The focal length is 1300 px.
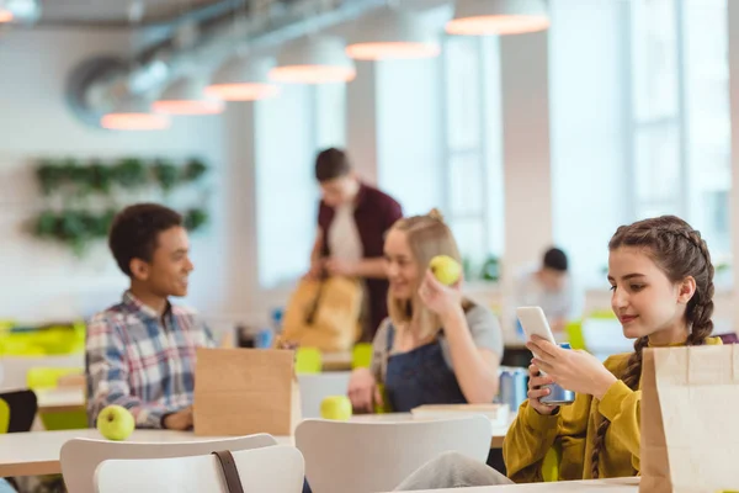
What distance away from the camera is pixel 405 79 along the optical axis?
12.2 m

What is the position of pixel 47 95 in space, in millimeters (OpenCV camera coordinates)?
(-3522, -1650, 14195)

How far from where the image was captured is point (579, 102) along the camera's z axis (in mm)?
9797

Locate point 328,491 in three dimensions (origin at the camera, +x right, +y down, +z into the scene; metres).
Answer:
(-0.10, 0.61, 3.26)

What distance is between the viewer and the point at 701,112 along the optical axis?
8.88 m

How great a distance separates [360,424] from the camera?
322 centimetres

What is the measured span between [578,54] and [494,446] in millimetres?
6790

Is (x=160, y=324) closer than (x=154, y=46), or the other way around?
(x=160, y=324)

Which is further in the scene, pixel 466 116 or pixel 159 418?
pixel 466 116

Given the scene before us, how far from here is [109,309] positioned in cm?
423

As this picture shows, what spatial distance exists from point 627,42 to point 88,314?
710 cm

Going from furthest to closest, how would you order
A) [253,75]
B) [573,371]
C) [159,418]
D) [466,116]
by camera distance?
[466,116] → [253,75] → [159,418] → [573,371]

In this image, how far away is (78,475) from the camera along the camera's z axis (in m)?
2.88

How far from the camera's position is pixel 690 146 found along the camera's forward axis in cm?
893

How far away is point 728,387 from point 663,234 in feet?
2.14

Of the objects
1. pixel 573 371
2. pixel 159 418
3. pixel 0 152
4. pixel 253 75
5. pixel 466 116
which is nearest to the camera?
pixel 573 371

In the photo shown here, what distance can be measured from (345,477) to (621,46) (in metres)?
7.06

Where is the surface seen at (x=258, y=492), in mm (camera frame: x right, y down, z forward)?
(-224, 493, 2604)

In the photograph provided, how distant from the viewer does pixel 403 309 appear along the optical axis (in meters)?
4.47

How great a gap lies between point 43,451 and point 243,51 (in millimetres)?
10386

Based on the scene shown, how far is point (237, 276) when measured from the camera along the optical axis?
14867 millimetres

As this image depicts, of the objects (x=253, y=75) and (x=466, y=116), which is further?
(x=466, y=116)

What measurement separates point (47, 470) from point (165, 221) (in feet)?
4.47
